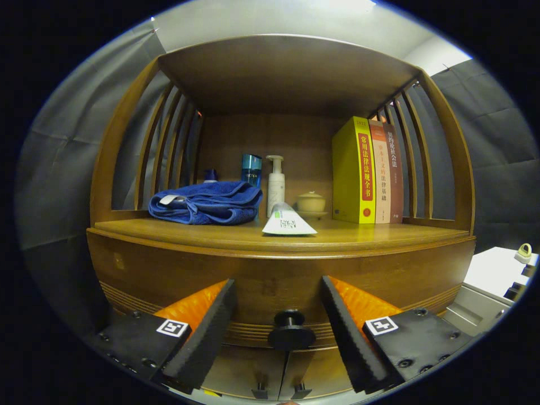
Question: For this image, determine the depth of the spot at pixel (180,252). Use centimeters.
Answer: I'd say 15.2 centimeters.

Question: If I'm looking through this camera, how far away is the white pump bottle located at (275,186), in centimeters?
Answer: Its depth is about 47.7 centimeters.

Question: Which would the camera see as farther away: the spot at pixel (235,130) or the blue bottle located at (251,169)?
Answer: That's the spot at pixel (235,130).

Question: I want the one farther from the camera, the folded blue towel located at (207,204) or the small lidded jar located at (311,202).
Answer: My answer is the small lidded jar.

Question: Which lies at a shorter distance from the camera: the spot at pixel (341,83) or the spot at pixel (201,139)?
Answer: The spot at pixel (341,83) is in front.

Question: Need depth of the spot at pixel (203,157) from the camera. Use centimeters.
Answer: Depth: 53.9 centimeters.

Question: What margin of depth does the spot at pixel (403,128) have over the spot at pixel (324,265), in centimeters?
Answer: 17.5 centimeters farther.

